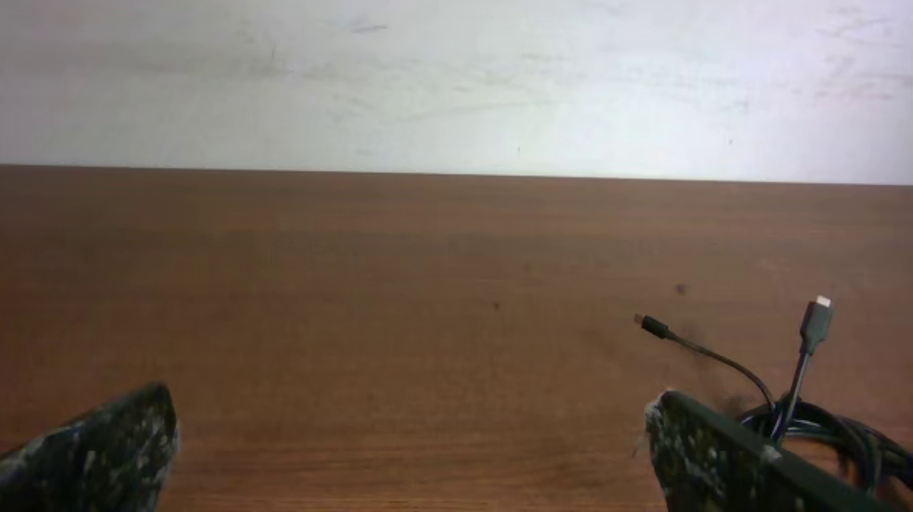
What's the remaining forward stroke to the small connector at (815, 321)? Reply in plain English.
Approx. 17.8 cm.
To grab the small connector at (815, 321), do I steer left or right? Reply in plain English.
Right, that's it.
